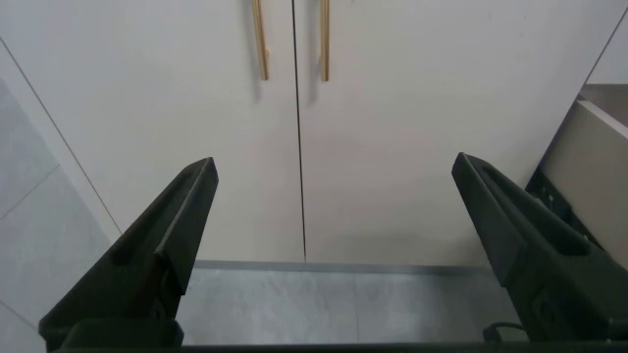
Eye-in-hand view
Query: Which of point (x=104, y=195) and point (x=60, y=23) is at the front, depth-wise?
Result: Point (x=60, y=23)
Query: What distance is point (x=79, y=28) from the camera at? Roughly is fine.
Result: Approximately 38 cm
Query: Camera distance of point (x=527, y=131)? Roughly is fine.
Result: Approximately 48 cm
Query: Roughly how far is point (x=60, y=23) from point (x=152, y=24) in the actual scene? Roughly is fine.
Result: Approximately 11 cm
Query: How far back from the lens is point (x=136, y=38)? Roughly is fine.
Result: Approximately 38 cm
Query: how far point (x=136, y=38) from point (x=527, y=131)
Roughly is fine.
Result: Approximately 55 cm
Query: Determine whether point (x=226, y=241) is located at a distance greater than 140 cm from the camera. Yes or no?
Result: No
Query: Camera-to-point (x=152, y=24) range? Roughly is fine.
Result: Approximately 37 cm
